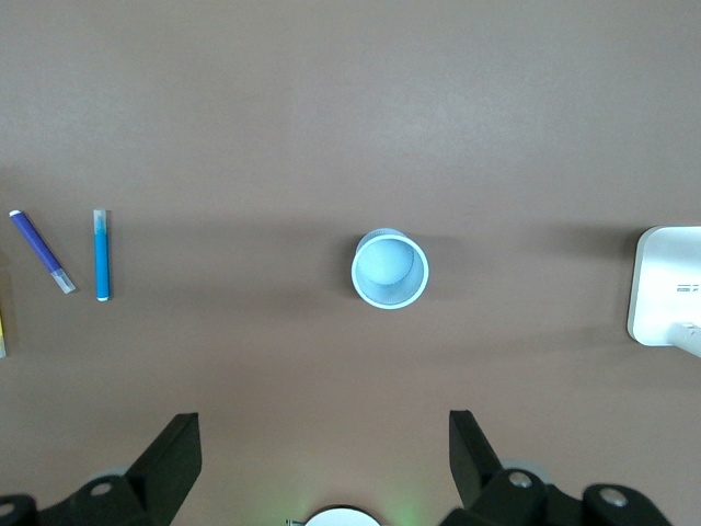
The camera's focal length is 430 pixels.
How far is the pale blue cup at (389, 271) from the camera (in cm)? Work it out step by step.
Actual size ≈ 9.3 cm
Endpoints: (380, 306), (401, 233)
Size in the image = sqrt((401 - 380)^2 + (306 - 233)^2) = 76 px
Distance = focal length * actual size / size in the image = 430 * 9.3 / 76 = 52.6 cm
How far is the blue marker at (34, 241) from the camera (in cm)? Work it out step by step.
Actual size ≈ 13.2 cm
Endpoints: (14, 211), (70, 292)
Size in the image = sqrt((70 - 14)^2 + (292 - 211)^2) = 98 px
Distance = focal length * actual size / size in the image = 430 * 13.2 / 98 = 57.9 cm
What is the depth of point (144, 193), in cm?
58.0
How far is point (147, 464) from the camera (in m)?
0.12
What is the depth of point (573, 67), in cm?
52.8
